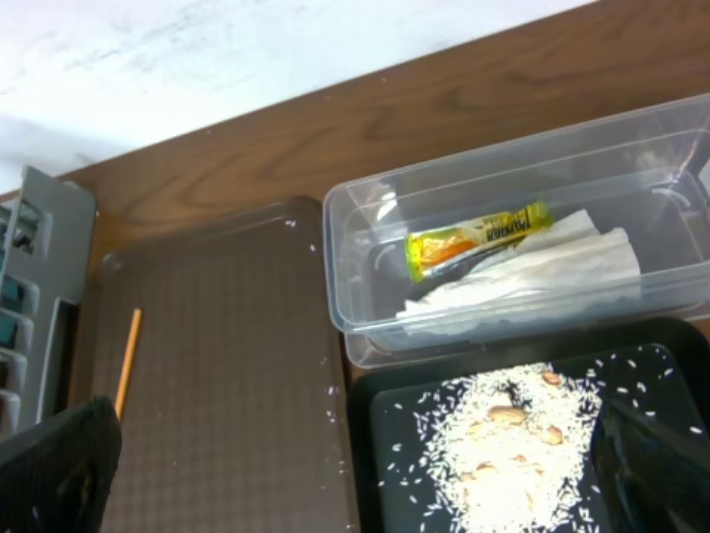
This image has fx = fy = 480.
depth from camera for the point at 266,422
(A) 73.3 centimeters
(B) 26.5 centimeters
(C) 44.1 centimeters
(D) 16.0 centimeters
=> C
From the camera's viewpoint, is the point at 326,73 closer in than the point at 36,505?
(A) Yes
(B) No
=> B
Which one is more distant from the lens: the point at 654,277 or the point at 207,443?
(A) the point at 654,277
(B) the point at 207,443
=> B
In this picture, how far from the camera is the point at 139,438?
(A) 47.1 centimeters
(B) 68.6 centimeters
(C) 99.9 centimeters
=> A
How far from the point at 3,236 is the point at 326,73?
(A) 44.6 centimeters
(B) 22.4 centimeters
(C) 15.9 centimeters
(D) 31.6 centimeters
=> A
Distance of the point at 3,236 from the lens?
(A) 27.0 centimeters
(B) 58.5 centimeters
=> B
